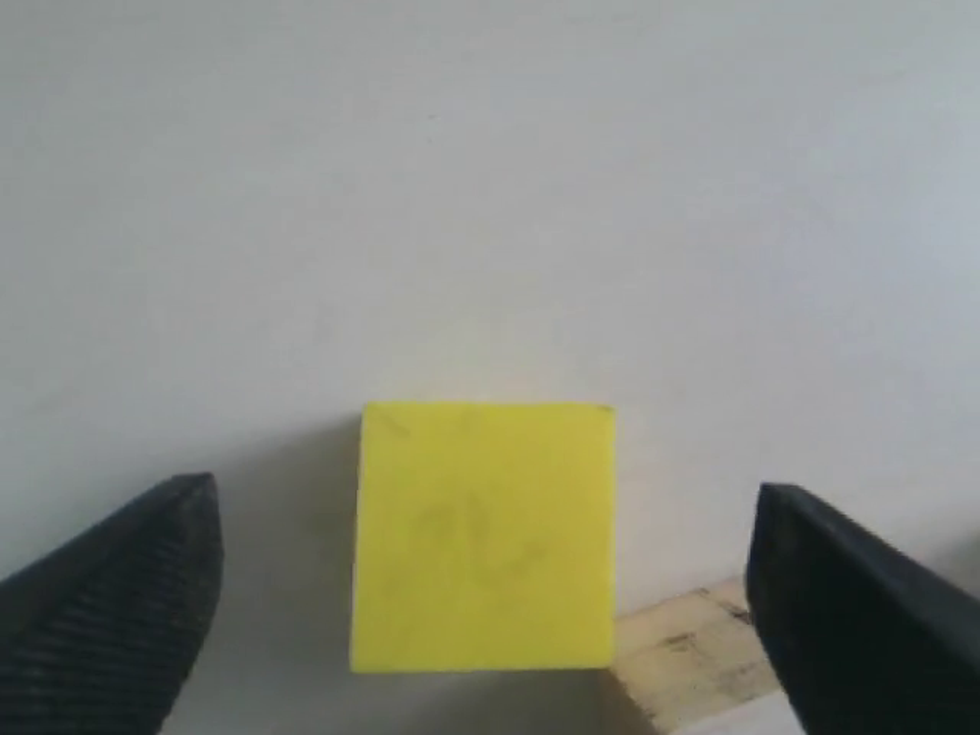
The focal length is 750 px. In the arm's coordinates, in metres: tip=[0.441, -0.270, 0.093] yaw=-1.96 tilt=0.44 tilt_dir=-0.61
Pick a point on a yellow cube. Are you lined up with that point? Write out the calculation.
Yellow cube: pixel (484, 565)
Spot straight below the gripper: (470, 487)
Gap right in the picture ≈ 0.004 m
Gap up in the picture ≈ -0.017 m
Picture right, in the arm's axes = (cos(yaw), sin(yaw)) = (cos(-1.96), sin(-1.96)) = (-0.379, -0.925)
Picture up, in the arm's axes = (-sin(yaw), cos(yaw)) = (0.925, -0.379)
Move = gap right * picture right + gap up * picture up = 0.004 * (-0.379, -0.925) + (-0.017) * (0.925, -0.379) = (-0.017, 0.003) m
Target = tip + move = (0.441, -0.270) + (-0.017, 0.003) = (0.424, -0.267) m
Length of the move = sqrt((-0.017)^2 + 0.003^2) = 0.017 m
Lined up (within 0.02 m)? 0.017 < 0.02, so yes
